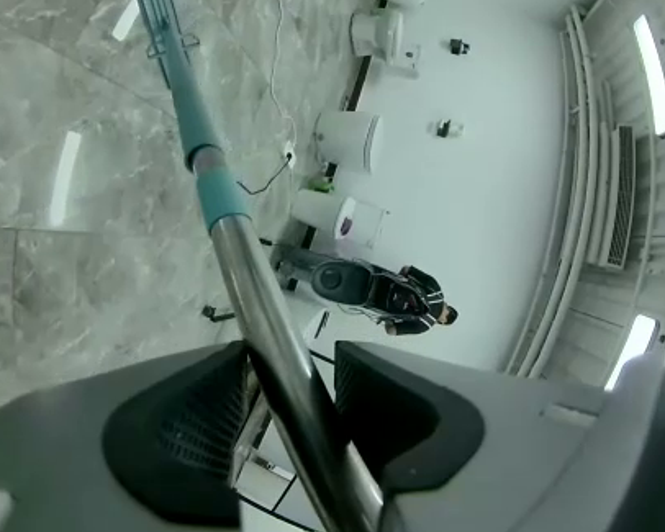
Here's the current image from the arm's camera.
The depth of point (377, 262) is 257.4 cm.
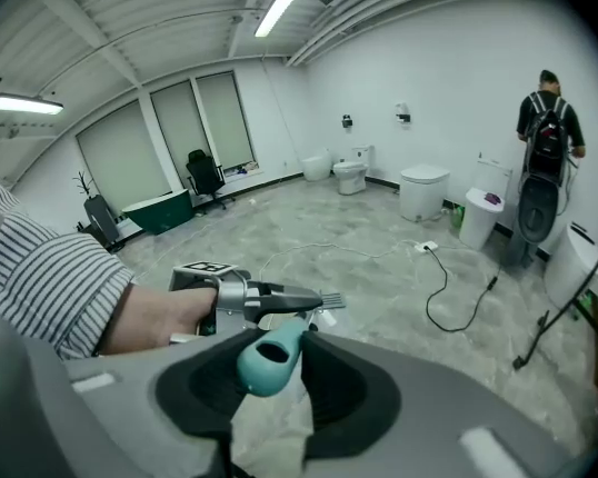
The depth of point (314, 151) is 370.5 cm.
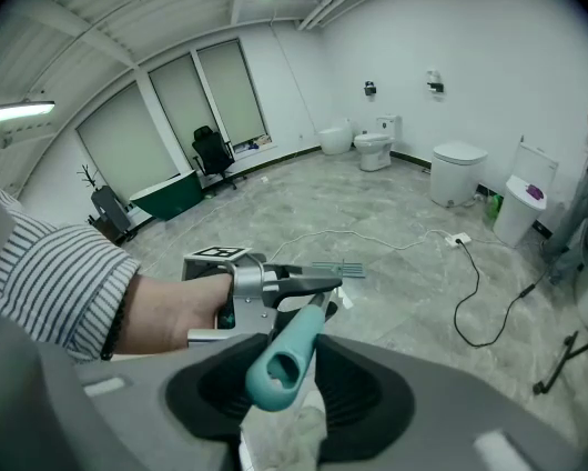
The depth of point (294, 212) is 164.9 cm.
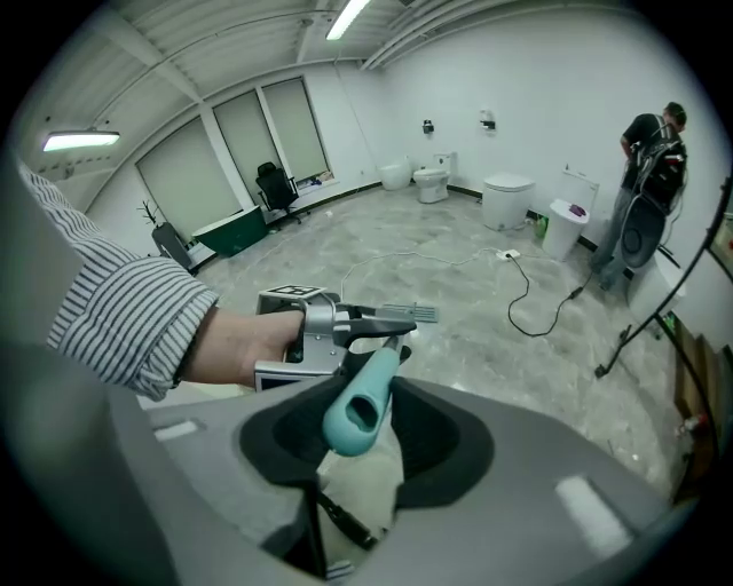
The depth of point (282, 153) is 243.2 cm.
